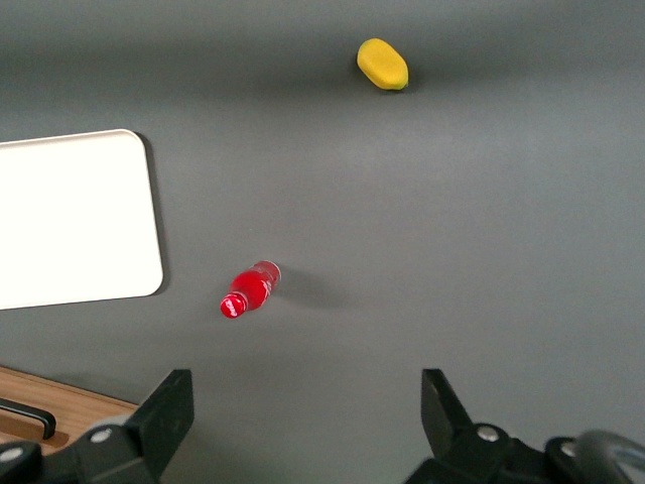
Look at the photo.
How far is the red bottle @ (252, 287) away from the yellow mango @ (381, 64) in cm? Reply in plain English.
I get 33.8 cm.
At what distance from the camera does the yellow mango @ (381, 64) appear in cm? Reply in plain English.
Estimated at 53.3 cm.
